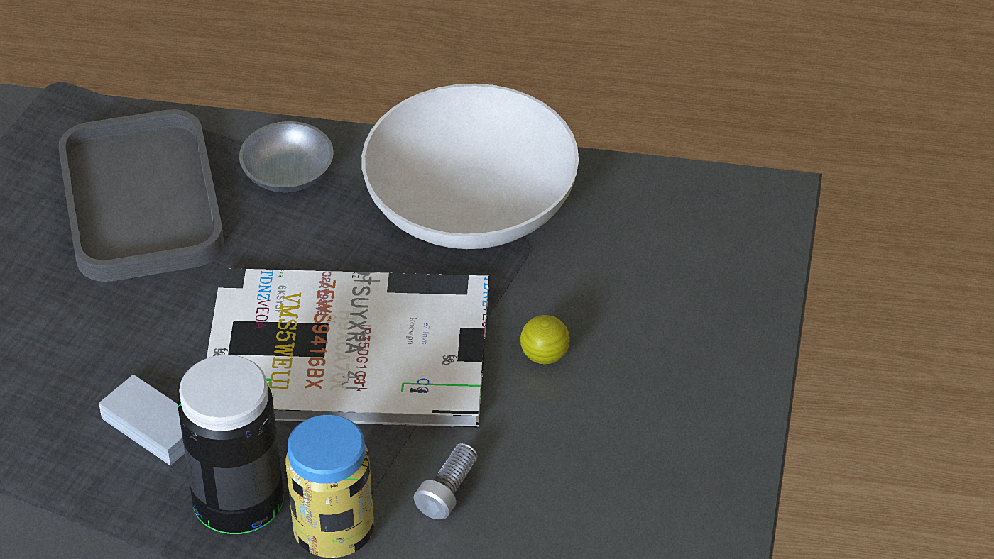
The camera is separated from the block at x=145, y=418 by 2.2m.
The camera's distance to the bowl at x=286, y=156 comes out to 2.4m.
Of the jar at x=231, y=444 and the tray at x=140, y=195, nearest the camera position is the jar.
